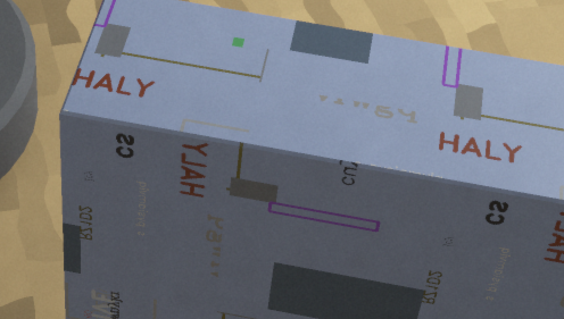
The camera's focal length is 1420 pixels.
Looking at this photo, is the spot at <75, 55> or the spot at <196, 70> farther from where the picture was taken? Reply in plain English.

Out of the spot at <75, 55> and the spot at <196, 70>, the one further from the camera is the spot at <75, 55>.

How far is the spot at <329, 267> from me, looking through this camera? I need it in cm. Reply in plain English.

The scene depth at the spot at <329, 267> is 39.7 centimeters.

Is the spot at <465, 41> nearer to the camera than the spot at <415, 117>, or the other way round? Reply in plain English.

Measured from the camera, the closer of the spot at <415, 117> and the spot at <465, 41> is the spot at <415, 117>.

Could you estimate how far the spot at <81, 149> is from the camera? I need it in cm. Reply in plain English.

In this image, the depth of the spot at <81, 149> is roughly 37.8 centimeters.

